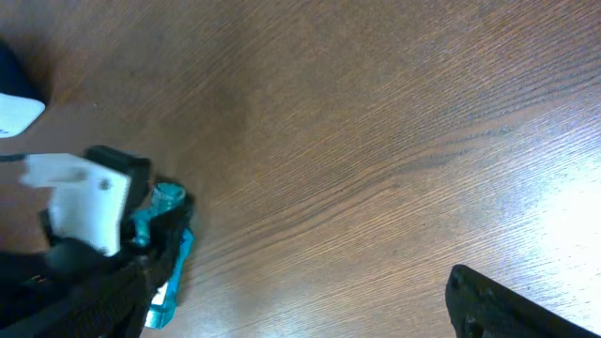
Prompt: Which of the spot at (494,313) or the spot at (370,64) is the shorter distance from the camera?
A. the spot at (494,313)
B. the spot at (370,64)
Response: A

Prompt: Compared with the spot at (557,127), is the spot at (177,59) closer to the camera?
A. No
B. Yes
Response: A

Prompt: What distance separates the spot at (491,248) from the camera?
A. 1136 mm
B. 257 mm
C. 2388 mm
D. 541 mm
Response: B

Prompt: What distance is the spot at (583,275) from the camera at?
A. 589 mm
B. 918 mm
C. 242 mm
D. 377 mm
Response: C

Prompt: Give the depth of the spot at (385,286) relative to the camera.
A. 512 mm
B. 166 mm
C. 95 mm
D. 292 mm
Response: D

